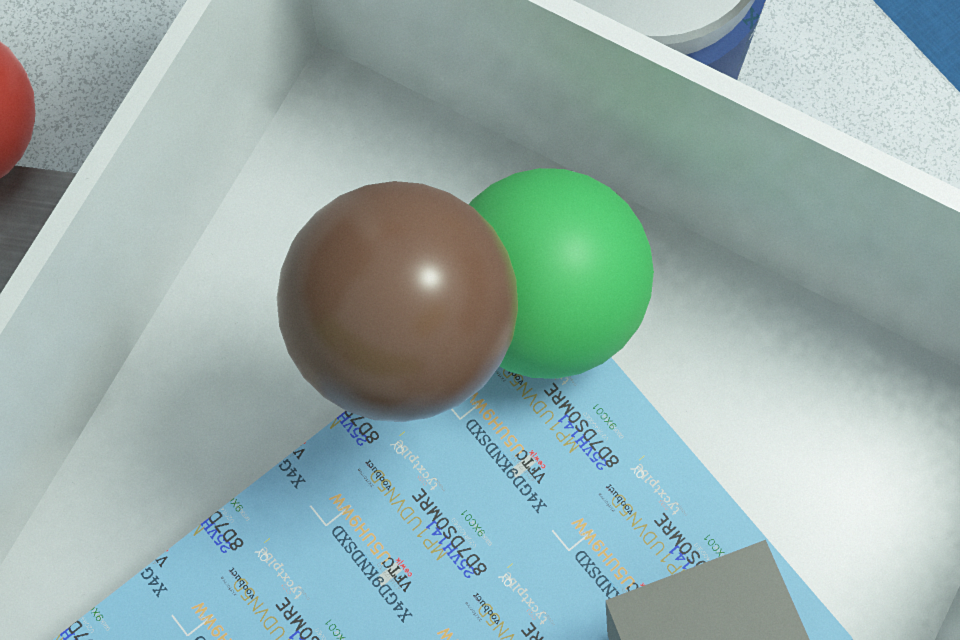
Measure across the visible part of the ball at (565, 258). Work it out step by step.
Real size ≈ 6.3 cm
Opposite edges: (548, 168), (587, 369)
Apparent size = √((587 - 548)² + (369 - 168)²) = 205 px
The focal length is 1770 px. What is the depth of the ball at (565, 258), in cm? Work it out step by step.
Distance from the camera = focal length × real size / apparent size = 1770 × 6.3 / 205 = 54.4 cm
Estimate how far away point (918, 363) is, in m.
0.616
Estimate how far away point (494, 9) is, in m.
0.542
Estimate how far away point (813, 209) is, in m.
0.558
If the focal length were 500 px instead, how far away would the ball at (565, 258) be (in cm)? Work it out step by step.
Distance from the camera = focal length × real size / apparent size = 500 × 6.3 / 205 = 15.4 cm
